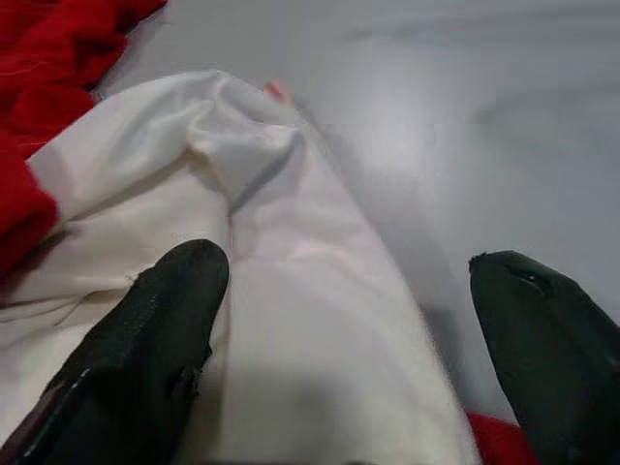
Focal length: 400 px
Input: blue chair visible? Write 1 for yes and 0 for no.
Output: 0
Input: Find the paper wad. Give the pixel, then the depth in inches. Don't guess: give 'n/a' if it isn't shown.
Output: n/a
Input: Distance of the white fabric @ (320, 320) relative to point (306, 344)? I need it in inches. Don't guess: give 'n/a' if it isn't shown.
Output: 0.3 inches
